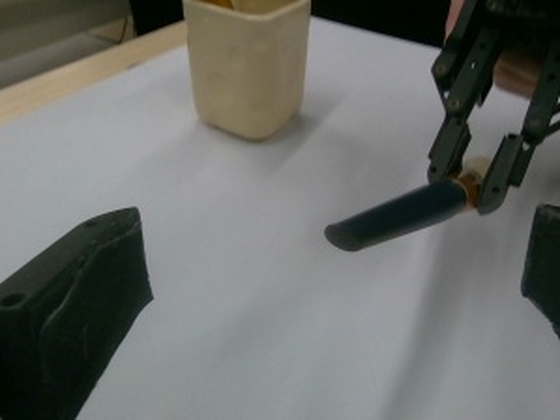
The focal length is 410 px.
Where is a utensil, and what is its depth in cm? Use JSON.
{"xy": [399, 216], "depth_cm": 16.6}
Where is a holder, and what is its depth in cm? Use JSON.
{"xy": [248, 59], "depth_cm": 30.3}
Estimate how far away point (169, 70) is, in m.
0.448
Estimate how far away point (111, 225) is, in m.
0.082
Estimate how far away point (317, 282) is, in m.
0.253
